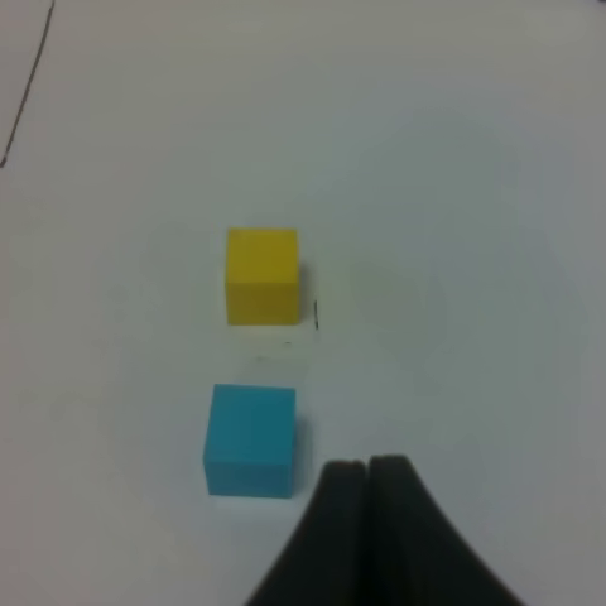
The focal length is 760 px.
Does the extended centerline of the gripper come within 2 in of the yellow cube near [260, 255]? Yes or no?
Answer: No
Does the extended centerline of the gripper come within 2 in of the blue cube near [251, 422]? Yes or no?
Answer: No
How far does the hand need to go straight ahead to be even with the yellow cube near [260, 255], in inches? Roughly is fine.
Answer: The gripper's remaining advance to be level with the yellow cube near [260, 255] is 12 in.
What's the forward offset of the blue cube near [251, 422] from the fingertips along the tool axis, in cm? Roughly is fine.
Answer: The approach-axis offset between the TCP and the blue cube near [251, 422] is 21 cm.
